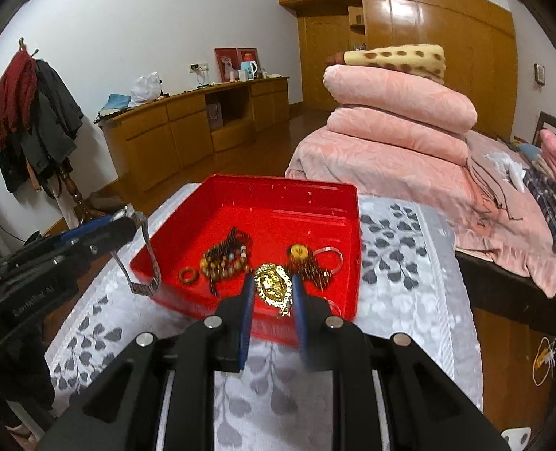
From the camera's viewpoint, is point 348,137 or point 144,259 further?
point 348,137

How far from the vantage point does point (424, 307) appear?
0.219 metres

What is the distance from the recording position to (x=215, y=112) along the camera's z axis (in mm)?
1753

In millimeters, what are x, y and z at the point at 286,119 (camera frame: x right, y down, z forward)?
(108, -1369, 2669)

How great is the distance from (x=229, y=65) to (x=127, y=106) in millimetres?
1447

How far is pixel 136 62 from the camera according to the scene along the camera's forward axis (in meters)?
1.239

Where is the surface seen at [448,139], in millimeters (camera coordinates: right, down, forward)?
(659, -333, 632)

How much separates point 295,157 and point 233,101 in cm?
171.2

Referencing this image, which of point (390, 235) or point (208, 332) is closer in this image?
point (208, 332)

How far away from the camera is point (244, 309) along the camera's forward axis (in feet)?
0.289

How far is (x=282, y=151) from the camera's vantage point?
1.900 metres

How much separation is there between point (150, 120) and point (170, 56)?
900mm

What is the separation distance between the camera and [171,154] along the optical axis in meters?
1.510

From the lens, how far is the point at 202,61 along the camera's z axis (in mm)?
1795

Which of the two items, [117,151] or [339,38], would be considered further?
[339,38]

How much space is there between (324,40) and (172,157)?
3.207 m

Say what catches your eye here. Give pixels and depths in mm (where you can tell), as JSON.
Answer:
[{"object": "coat rack", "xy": [35, 121]}, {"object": "brown ring", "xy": [187, 276]}, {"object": "silver bangle", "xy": [329, 254]}, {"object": "beaded bracelet", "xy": [225, 260]}, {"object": "gold pendant", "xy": [272, 284], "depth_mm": 124}, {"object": "white leaf-patterned cloth", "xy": [400, 263], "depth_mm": 278}]

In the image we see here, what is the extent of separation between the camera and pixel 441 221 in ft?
1.111
